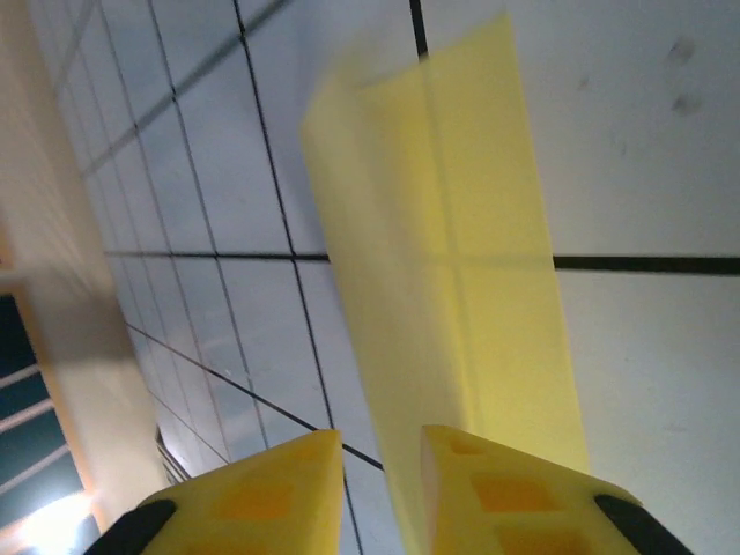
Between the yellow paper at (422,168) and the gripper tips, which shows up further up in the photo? the yellow paper at (422,168)
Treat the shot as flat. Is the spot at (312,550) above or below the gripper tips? below
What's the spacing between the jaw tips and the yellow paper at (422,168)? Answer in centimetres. 8.6 cm
